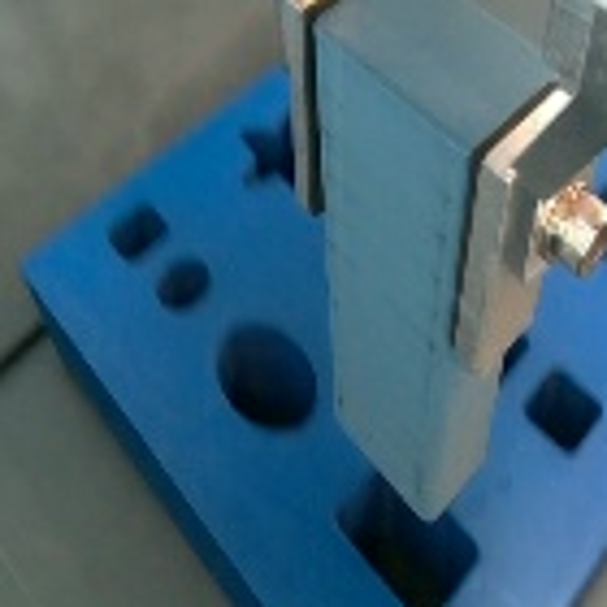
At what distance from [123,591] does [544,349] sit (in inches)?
7.02

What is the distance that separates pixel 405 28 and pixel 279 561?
135mm

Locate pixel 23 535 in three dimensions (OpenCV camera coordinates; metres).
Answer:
(-0.115, 0.072, 0.285)

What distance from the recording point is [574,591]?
0.20m

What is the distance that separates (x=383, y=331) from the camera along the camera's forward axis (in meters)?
0.16

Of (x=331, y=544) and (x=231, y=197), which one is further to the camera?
(x=231, y=197)

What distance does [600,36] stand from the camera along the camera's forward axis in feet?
0.32

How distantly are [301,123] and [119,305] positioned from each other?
0.15 metres

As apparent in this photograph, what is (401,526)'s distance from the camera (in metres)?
0.25

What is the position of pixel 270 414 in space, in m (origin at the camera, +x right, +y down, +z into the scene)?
(-0.014, 0.036, 0.296)

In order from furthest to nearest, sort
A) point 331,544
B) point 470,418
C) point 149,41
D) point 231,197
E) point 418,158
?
1. point 149,41
2. point 231,197
3. point 331,544
4. point 470,418
5. point 418,158

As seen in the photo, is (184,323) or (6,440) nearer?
(184,323)

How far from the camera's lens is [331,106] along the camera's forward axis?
13.9 cm

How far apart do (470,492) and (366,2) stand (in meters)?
0.13

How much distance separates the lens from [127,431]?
0.867 ft

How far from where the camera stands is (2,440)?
311 mm

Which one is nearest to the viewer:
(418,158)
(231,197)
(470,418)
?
(418,158)

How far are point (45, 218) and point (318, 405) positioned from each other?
170 mm

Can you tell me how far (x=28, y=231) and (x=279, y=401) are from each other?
0.14 metres

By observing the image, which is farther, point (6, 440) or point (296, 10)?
point (6, 440)

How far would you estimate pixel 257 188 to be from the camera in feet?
1.01

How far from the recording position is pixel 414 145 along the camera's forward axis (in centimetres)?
12.4

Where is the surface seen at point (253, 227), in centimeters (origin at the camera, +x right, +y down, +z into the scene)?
(-2.0, -2.4, 29.6)
